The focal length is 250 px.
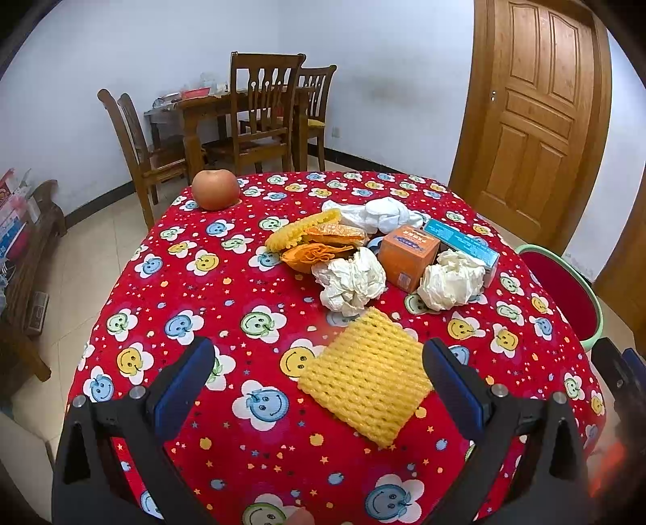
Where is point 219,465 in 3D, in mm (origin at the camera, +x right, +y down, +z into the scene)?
(-63, 124, 109)

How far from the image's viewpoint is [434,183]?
474mm

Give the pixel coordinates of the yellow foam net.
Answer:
(365, 378)

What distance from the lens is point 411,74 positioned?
1.26m

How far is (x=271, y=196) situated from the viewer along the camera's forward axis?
15.24 inches

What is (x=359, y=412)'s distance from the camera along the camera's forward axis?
13.1 centimetres

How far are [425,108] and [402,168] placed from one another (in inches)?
20.57

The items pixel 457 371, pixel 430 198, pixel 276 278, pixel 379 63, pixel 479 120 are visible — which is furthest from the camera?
pixel 379 63

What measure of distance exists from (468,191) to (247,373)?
1985mm

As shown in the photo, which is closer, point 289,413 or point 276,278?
point 289,413

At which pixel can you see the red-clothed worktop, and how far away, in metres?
[194,291], 0.224 metres

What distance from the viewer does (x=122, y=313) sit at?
0.614 ft

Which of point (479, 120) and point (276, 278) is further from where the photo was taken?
point (479, 120)

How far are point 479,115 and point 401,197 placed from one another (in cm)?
148.9

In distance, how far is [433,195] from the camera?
0.43 meters

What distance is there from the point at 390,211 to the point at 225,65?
228.6 cm

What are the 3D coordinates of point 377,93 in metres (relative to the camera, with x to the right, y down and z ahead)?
(0.438, -1.334, 1.531)

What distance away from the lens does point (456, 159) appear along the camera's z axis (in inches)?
54.44

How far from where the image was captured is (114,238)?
126.7cm
